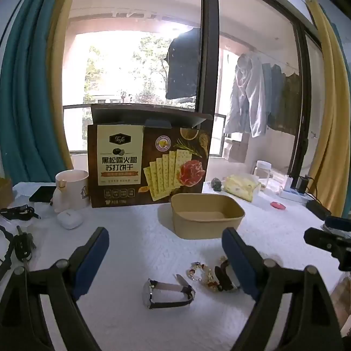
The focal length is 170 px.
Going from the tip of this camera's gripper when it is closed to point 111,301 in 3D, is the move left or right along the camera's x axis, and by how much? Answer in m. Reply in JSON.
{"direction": "left", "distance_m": 0.077}

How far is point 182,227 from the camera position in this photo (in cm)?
32.2

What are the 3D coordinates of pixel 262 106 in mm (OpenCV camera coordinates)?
(796, -631, 1267)

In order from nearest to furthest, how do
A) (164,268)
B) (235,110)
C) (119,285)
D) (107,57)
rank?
(119,285)
(164,268)
(107,57)
(235,110)

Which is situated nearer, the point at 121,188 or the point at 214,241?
the point at 214,241

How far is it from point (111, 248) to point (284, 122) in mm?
1794

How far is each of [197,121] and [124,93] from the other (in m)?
0.704

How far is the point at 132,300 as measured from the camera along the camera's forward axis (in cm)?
18.1

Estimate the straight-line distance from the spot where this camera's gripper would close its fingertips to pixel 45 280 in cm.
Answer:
9.6

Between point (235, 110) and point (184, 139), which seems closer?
point (184, 139)

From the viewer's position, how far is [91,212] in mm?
368

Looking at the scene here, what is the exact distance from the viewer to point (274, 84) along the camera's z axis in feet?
4.016

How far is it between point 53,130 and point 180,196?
17.32 inches

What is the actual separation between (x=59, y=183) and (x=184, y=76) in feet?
2.172

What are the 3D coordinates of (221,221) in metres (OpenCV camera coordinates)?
(0.096, 0.093, 0.320)

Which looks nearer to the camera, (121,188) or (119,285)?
(119,285)

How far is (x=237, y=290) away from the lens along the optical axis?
0.210m

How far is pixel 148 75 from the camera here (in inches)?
33.33

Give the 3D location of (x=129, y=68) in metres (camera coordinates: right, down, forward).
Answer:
(-0.273, -0.664, 0.844)

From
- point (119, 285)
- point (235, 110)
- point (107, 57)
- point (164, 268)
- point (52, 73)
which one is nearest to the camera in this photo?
point (119, 285)

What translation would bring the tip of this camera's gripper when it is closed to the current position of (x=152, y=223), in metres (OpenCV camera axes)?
(-0.042, 0.069, 0.242)

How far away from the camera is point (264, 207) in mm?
493

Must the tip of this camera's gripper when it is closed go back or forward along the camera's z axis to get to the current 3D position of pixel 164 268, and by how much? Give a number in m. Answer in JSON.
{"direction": "forward", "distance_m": 0.122}

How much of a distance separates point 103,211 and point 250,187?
1.523ft

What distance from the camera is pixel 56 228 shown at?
281 millimetres

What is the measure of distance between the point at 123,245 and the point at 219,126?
7.827 ft

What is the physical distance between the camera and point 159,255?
276 mm
